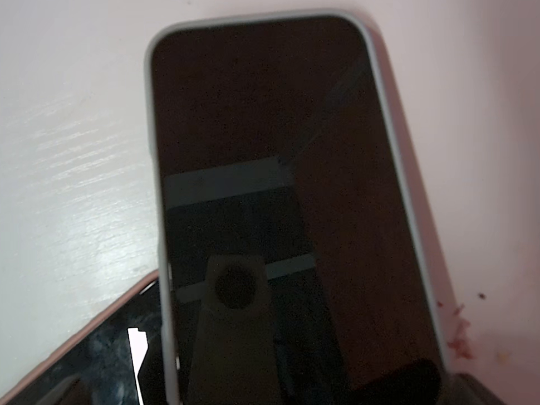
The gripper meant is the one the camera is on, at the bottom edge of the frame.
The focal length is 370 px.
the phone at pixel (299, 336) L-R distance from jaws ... right: 1.1 cm
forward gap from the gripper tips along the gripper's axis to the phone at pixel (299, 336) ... 2.0 cm
